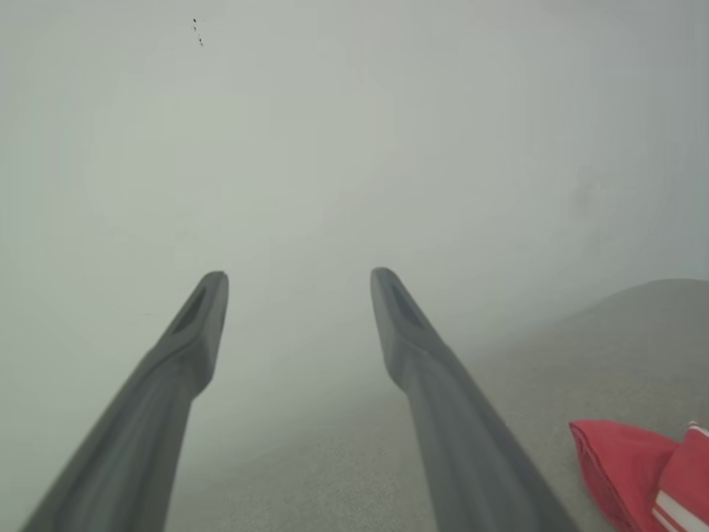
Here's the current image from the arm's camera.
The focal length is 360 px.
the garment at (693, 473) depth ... 8.7 in
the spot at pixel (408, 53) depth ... 22.3 in
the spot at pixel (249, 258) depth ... 21.0 in
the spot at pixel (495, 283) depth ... 27.7 in
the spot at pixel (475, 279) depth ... 27.0 in
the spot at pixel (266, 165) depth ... 20.5 in
